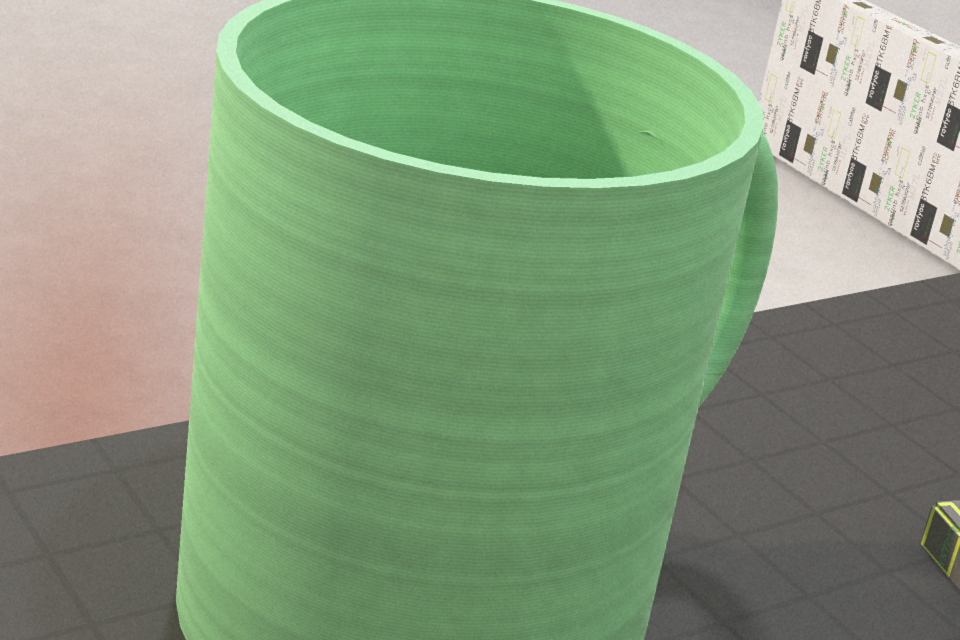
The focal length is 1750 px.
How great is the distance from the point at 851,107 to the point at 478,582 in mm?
2522

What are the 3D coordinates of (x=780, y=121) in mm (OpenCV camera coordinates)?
(488, -323, 2844)

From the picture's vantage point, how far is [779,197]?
2.724 metres

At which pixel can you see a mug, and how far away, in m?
(458, 317), 0.255 m

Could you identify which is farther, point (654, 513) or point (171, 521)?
point (171, 521)

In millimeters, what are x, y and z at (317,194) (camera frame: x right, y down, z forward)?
(-24, -18, 254)

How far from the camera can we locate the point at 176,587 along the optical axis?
0.328 meters

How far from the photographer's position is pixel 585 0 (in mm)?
3481

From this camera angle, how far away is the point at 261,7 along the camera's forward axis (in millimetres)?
295

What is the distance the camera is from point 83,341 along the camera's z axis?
6.694ft

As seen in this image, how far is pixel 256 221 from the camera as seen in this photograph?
26.4 centimetres

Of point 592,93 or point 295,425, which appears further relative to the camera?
point 592,93

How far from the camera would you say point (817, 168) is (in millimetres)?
2788

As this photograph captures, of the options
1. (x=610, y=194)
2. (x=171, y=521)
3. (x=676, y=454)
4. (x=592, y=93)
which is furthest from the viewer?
(x=171, y=521)

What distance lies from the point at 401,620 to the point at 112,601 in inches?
2.70

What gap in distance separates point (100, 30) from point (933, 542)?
8.965 ft

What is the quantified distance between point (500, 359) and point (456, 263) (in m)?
0.017

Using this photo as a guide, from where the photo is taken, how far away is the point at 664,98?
313mm
